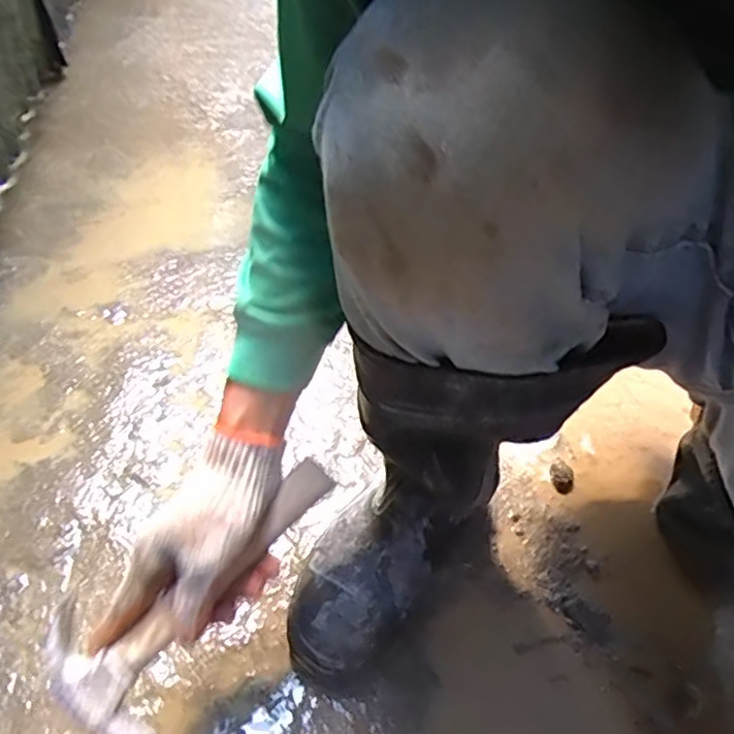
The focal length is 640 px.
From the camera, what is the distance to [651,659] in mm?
572

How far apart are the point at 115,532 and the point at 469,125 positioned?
1.779 feet

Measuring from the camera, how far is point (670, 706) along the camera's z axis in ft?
1.791

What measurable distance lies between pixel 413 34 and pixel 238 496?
0.982ft

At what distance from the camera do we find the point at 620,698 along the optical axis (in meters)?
0.550

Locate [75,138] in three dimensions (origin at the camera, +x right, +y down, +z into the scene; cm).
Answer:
(-51.1, -39.8, 112.9)

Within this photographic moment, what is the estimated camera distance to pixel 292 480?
0.466m

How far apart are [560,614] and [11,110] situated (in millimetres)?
1103

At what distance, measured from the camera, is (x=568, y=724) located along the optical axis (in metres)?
0.536

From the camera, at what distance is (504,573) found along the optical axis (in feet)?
2.047

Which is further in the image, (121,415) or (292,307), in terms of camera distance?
(121,415)

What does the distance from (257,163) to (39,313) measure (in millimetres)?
470

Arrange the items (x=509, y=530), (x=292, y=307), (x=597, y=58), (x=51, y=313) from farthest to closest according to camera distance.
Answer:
(x=51, y=313) → (x=509, y=530) → (x=292, y=307) → (x=597, y=58)

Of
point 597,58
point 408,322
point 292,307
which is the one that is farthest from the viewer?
point 292,307

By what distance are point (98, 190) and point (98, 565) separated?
0.674 m

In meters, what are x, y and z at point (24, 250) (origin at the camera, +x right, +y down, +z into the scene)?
(-0.489, -0.165, 0.903)

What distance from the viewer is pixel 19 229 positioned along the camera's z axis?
93.1 centimetres

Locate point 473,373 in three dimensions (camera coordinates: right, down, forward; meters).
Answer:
(0.056, 0.004, 0.345)

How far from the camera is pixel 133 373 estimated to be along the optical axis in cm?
75.7

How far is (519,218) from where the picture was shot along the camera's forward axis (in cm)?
21.9

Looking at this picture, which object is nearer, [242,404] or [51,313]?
[242,404]

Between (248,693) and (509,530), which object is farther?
(509,530)

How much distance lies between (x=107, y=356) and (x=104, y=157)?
492 millimetres
